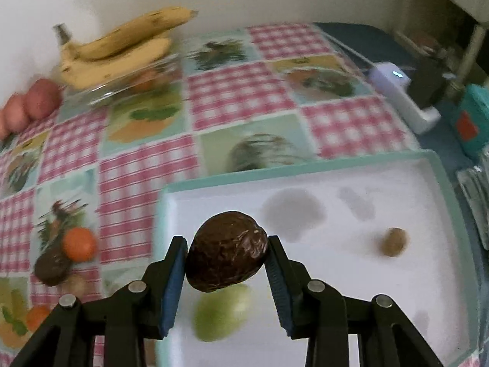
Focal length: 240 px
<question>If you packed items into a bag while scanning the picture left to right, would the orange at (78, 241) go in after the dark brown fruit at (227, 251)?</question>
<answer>No</answer>
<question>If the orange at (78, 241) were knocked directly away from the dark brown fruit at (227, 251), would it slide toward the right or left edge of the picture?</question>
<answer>Left</answer>
